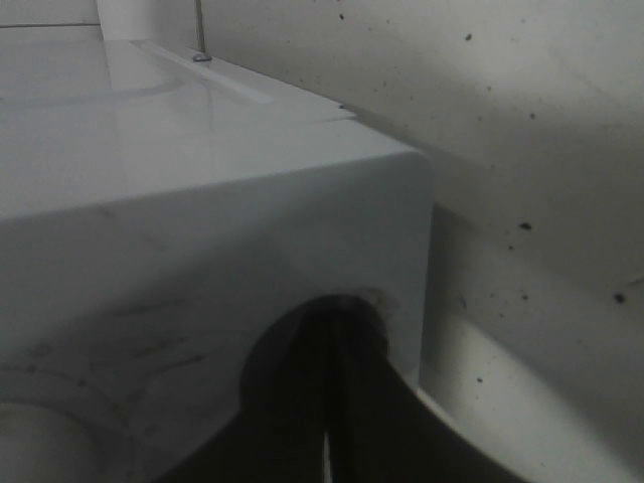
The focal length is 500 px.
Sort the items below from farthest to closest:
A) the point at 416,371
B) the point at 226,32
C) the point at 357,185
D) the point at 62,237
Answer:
the point at 226,32, the point at 416,371, the point at 357,185, the point at 62,237

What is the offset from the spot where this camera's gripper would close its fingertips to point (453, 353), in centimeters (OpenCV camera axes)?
(3.6, 0.5, 1.8)

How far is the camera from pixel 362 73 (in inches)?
6.14

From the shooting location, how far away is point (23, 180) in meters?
0.08

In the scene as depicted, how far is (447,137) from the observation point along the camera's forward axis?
12.5 cm

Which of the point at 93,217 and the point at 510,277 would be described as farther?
the point at 510,277

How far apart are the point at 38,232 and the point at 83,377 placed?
26mm

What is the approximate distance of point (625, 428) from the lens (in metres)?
0.09

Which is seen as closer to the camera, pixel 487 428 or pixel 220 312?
pixel 220 312

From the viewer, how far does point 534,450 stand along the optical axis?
11.7 centimetres

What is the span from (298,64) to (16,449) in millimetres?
158

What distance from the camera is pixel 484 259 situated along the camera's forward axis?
12.1cm

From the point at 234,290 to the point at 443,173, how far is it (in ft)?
0.21

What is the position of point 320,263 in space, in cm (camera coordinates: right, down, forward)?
(0.0, 0.8, 9.6)

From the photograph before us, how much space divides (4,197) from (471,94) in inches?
3.68

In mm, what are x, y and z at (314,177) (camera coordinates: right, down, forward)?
(-1, -8, 91)

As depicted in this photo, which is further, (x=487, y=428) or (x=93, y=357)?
(x=487, y=428)

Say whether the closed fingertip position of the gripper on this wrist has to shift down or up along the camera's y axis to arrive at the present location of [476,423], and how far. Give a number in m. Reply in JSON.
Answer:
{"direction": "down", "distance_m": 0.022}

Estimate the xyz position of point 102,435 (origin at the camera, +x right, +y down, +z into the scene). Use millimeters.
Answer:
(-37, 36, 86)

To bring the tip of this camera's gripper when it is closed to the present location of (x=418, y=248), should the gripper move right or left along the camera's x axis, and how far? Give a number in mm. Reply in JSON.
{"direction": "right", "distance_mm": 20}

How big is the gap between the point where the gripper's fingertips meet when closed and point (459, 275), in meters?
0.04

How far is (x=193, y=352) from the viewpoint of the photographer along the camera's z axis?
90 mm

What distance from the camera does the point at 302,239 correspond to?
0.09m

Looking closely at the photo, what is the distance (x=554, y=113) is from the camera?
96 mm

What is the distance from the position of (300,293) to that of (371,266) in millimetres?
16

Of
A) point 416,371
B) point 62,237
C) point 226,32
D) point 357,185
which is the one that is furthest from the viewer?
point 226,32
